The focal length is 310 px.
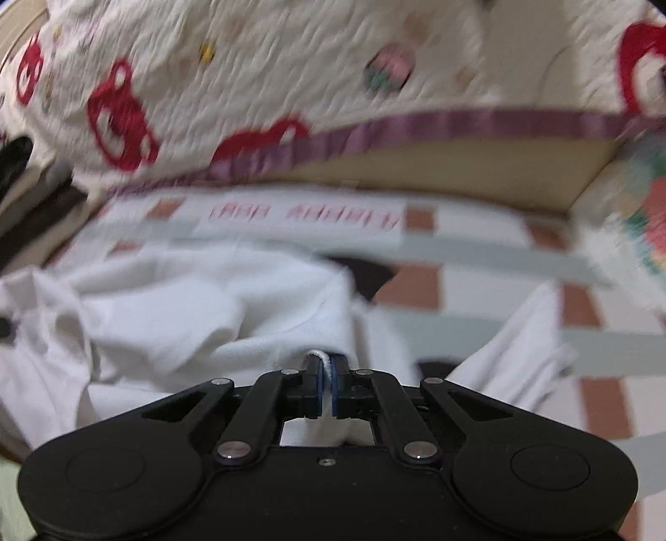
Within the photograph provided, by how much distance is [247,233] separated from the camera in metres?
0.41

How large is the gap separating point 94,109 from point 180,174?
280mm

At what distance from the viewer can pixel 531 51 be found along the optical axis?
0.28 meters

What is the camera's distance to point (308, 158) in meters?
0.47

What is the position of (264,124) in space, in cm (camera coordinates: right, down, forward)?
(-10.4, -22.6, 44.9)

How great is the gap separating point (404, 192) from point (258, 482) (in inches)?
18.54

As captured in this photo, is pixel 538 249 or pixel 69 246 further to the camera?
pixel 69 246

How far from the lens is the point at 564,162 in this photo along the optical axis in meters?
0.36

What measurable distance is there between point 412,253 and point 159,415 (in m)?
0.33

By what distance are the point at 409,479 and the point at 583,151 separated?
0.51 m

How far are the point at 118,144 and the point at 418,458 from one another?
0.73m

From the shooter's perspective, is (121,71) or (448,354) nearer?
(448,354)

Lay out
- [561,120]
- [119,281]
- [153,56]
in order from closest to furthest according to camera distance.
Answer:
[119,281] < [561,120] < [153,56]

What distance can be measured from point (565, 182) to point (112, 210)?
0.82 meters

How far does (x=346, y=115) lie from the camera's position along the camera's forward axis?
1.357ft

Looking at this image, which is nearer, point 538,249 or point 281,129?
point 538,249

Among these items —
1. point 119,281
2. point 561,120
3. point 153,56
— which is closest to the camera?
point 119,281

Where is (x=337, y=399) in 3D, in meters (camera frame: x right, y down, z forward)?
(0.002, 0.038, 0.090)

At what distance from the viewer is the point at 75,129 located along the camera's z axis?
1.679 ft

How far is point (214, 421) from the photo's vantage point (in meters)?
0.07

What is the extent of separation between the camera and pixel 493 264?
339mm

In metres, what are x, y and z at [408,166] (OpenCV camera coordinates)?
(0.111, -0.154, 0.443)

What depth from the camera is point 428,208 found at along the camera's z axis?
435 mm
